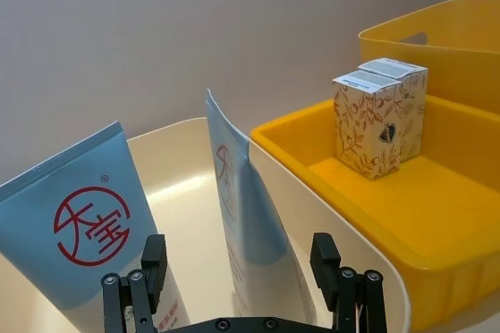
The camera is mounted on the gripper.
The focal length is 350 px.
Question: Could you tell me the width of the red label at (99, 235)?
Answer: Around 3.5 cm across.

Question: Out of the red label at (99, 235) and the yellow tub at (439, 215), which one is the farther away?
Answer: The yellow tub is further away.

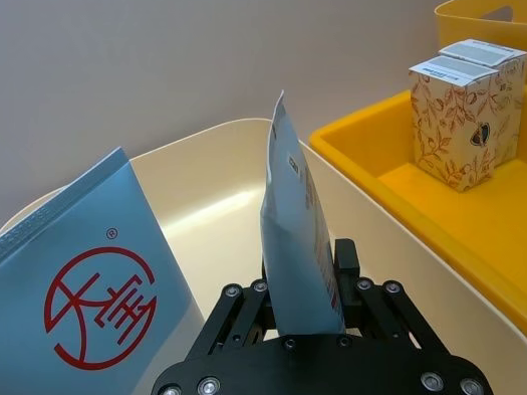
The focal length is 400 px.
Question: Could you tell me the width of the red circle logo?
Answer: Around 3.9 cm across.

